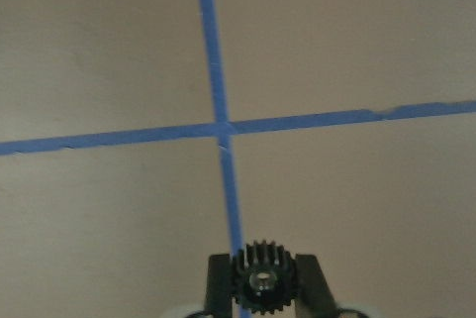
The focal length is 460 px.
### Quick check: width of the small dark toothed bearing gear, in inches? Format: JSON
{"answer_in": 0.8}

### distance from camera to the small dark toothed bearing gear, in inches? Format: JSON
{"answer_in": 5.5}

